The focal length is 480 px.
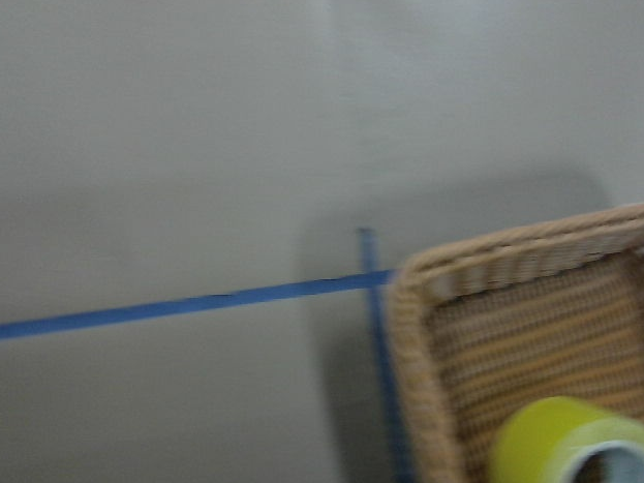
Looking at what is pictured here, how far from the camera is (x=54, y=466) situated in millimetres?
306

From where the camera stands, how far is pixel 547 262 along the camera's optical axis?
322 millimetres

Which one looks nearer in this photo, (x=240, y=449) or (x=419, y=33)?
(x=240, y=449)

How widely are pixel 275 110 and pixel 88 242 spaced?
153 mm

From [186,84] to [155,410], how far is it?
219 millimetres

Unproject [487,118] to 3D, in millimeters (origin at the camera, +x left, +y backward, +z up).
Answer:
(-124, -361, 92)

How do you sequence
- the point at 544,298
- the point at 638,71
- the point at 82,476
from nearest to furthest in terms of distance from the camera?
the point at 82,476 → the point at 544,298 → the point at 638,71

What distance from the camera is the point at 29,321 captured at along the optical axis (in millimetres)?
306

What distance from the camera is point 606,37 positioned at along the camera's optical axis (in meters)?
0.380

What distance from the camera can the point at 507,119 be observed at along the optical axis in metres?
0.364

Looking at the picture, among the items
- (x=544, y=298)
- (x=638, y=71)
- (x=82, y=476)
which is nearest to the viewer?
(x=82, y=476)

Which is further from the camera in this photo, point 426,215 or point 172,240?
point 426,215

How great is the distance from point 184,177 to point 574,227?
0.826ft

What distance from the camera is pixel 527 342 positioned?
34.3 cm

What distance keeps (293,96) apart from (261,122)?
0.097 ft

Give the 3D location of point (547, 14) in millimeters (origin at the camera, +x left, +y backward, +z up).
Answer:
(-175, -373, 176)

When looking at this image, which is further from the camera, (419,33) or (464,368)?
(419,33)

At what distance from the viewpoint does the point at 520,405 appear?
1.109 ft

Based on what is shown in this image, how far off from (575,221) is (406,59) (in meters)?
0.164

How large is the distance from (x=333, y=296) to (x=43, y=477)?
0.220m

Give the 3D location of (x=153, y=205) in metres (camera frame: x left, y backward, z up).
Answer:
(0.113, -0.321, 0.024)

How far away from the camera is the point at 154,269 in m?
0.320

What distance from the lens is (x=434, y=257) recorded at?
0.284 meters
